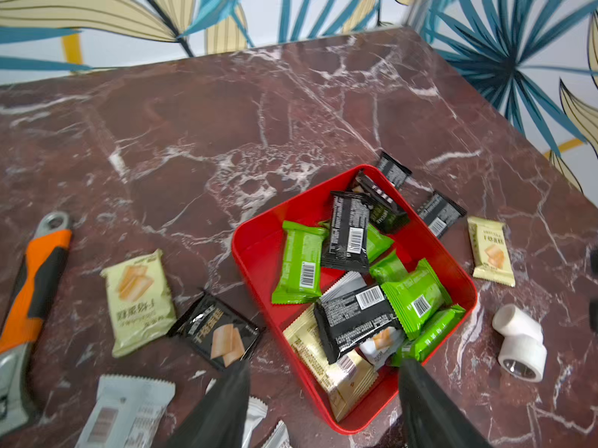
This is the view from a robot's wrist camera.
distance from fingertips to the white pipe elbow located at (x=521, y=341)	282 millimeters
L/R of the orange-handled wrench located at (x=31, y=283) w.r.t. gripper	Left
end effector tip to the red storage box located at (x=253, y=251) distance	205 millimeters
fingers to the orange-handled wrench located at (x=31, y=283) forward along the tool axis	113 millimeters
